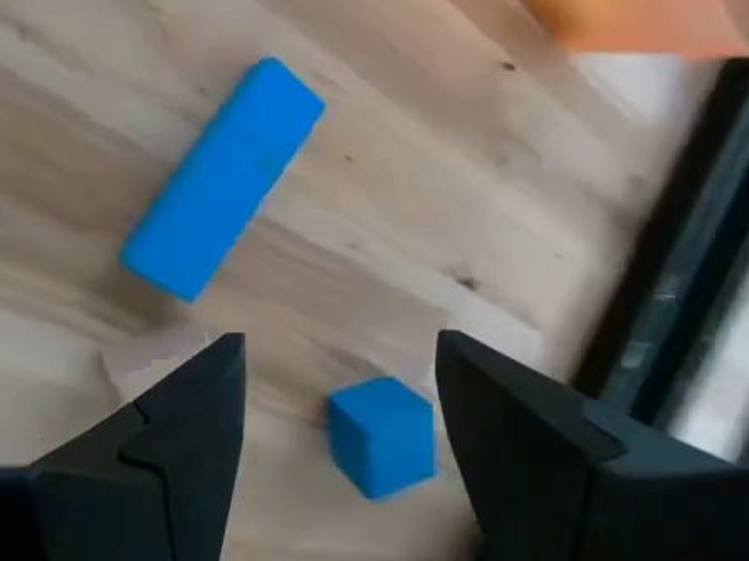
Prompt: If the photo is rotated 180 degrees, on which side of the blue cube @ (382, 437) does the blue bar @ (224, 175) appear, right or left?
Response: right

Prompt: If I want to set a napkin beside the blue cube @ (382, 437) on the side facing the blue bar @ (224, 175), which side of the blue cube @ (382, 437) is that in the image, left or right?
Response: left

